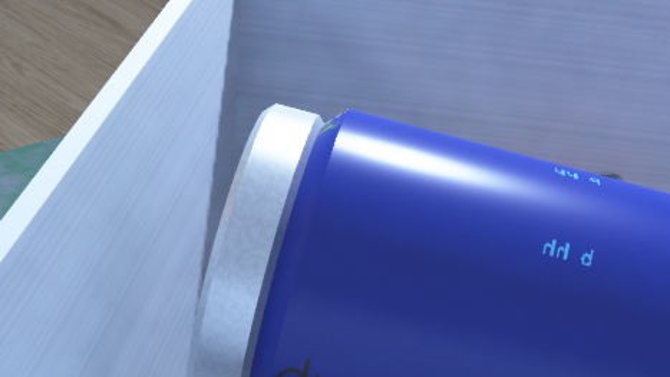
Query: From the camera's point of view, how much farther is the spot at pixel (198, 210) than the jar located at (512, 328)? Reply in plain English.
Result: 156 millimetres farther.
Query: Next, the distance between the jar located at (512, 328) and the spot at pixel (32, 359). Reply in plain English.
Result: Roughly 105 millimetres.
Query: The spot at pixel (286, 314) is how far from the camera? Reply in plain English.
Result: Its depth is about 321 millimetres.
Query: What distance is the spot at pixel (287, 128) from the camera at? Reply in plain English.
Result: I'd estimate 343 millimetres.
Query: Estimate, in the real 3D scene, the distance from the spot at pixel (286, 314) to the spot at pixel (663, 136). Reply in plain English.
Result: Roughly 220 millimetres.
